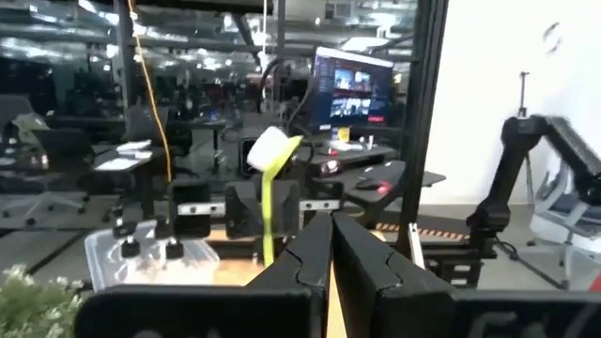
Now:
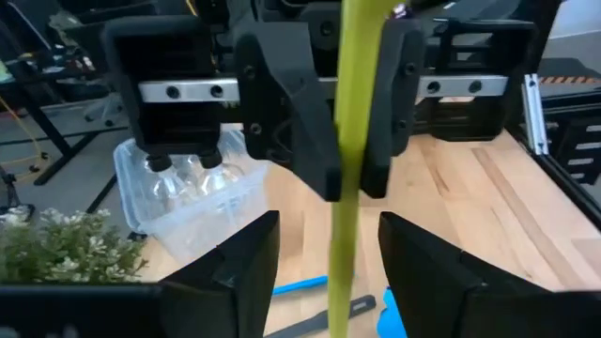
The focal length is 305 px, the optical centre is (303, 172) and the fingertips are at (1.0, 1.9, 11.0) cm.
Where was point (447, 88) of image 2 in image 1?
[315, 206]
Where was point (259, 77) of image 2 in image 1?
[235, 201]
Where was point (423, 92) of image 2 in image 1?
[303, 207]
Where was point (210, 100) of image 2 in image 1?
[209, 214]
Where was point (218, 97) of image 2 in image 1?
[213, 211]
